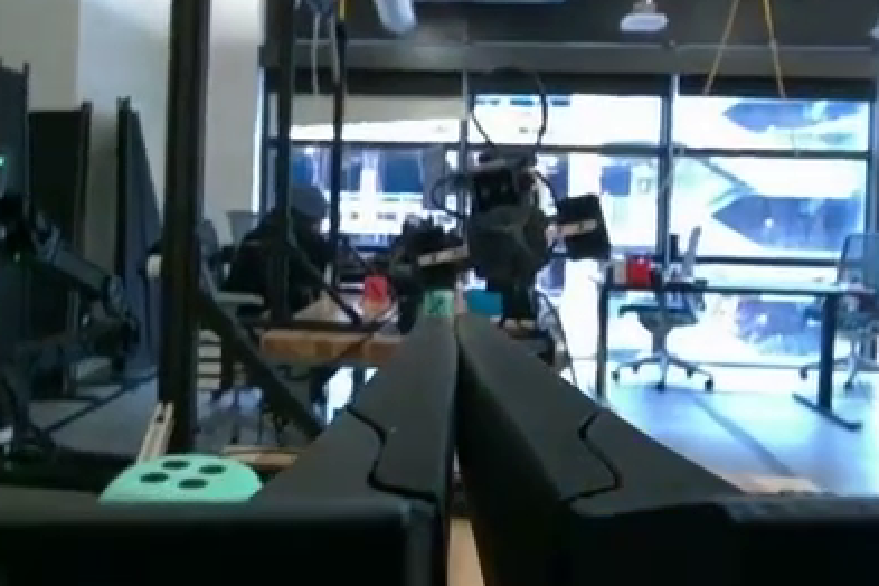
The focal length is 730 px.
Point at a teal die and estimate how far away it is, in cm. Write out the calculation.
Pixel: (173, 479)
Edge pixels: (115, 478), (258, 478)
Size in the image = 258 − 115 = 143 px
Physical size ≈ 8.4 cm
Depth = focal length × physical size ÷ size in the image = 730 × 8.4 ÷ 143 = 42.9 cm
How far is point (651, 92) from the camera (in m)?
4.76
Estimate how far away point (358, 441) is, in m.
0.07
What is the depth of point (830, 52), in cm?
457.4
